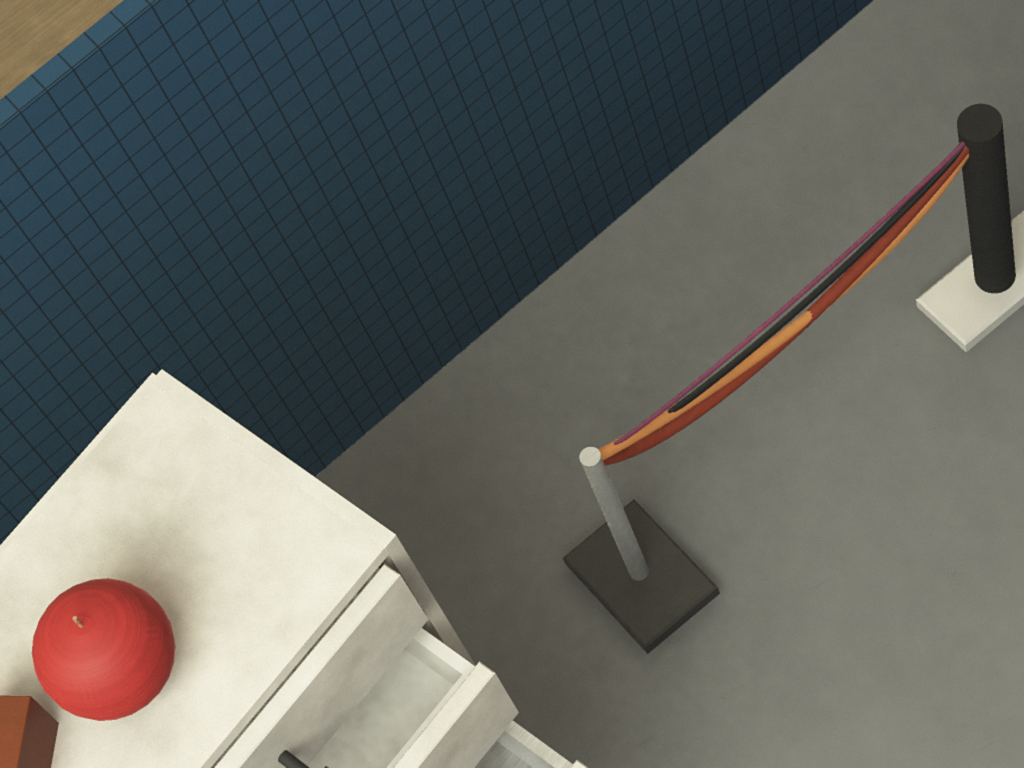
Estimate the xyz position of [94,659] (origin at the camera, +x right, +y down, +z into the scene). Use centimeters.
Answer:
(-22.1, 14.6, 141.9)

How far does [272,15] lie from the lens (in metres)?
2.007

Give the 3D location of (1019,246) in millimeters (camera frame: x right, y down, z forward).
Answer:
(368, -100, 1947)

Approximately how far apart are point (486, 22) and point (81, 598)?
0.887m

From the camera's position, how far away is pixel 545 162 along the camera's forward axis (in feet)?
7.850

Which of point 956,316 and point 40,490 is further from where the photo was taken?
point 40,490

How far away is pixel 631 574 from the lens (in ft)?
6.181

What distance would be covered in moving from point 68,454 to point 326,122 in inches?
13.71

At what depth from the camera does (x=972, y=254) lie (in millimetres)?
1905

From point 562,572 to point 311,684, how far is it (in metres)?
0.469

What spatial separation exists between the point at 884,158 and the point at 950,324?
0.160 meters

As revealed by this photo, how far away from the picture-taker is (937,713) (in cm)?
181.8

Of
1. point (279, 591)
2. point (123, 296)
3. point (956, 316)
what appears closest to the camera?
point (279, 591)

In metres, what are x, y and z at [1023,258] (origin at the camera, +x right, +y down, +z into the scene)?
(0.370, -0.091, 1.942)

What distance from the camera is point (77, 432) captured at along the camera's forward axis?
7.185 feet

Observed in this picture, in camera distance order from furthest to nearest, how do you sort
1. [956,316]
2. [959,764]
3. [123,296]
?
[123,296], [956,316], [959,764]

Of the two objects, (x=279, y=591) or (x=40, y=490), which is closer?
(x=279, y=591)

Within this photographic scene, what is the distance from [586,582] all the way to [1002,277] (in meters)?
0.368

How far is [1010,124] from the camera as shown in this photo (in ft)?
6.600

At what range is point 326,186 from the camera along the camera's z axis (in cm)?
219.6

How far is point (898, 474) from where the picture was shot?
190.3cm

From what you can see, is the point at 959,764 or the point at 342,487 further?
the point at 342,487

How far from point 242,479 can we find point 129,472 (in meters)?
0.069
